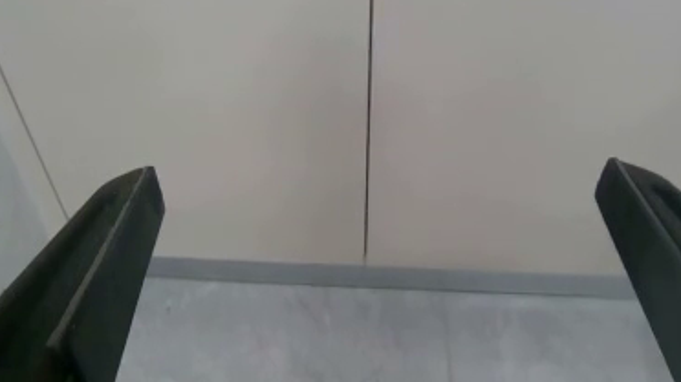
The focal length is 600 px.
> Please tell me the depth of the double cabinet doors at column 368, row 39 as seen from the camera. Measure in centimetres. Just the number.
58.9
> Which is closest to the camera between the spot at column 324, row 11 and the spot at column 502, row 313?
spot at column 324, row 11
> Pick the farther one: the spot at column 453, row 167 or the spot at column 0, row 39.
spot at column 453, row 167
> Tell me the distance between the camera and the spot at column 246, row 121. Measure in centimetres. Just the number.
66.7
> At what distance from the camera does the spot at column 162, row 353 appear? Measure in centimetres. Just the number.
88.2
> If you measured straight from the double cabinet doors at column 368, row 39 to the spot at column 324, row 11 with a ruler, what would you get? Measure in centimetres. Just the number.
5.1
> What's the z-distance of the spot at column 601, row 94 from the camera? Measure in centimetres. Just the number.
62.3
